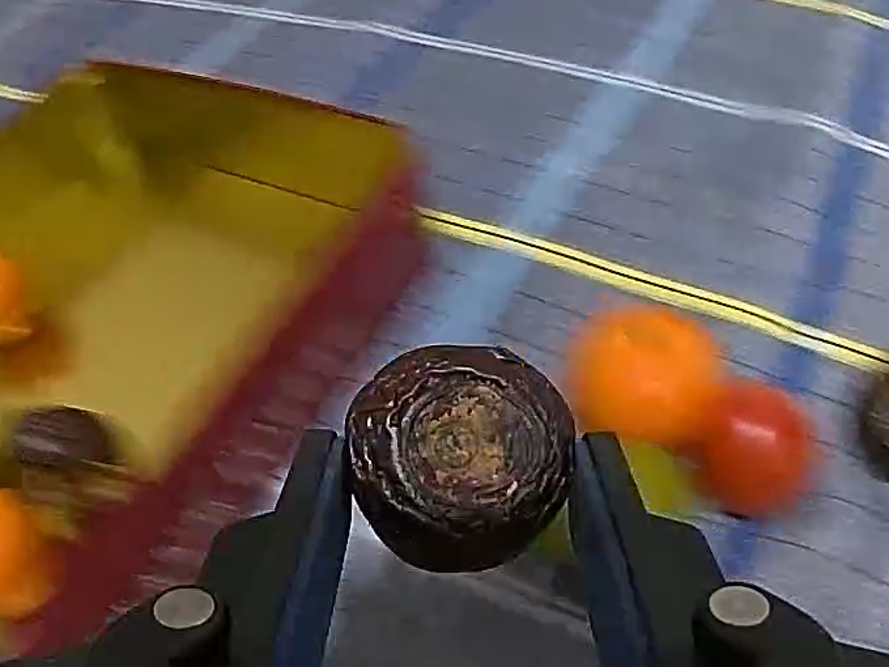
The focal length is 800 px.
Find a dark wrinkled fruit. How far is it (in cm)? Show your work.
Position in the image: (459, 451)
Endpoints: (460, 345), (460, 573)
Size in pixels = 573 - 345 = 228 px
Physical size ~ 3.4 cm
Distance from the camera = focal length * physical size / size in pixels = 800 * 3.4 / 228 = 11.9 cm
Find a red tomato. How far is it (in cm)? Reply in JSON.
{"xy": [757, 444], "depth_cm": 18.0}
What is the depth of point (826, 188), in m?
0.276
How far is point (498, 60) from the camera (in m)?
0.360
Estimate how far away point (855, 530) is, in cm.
18.4
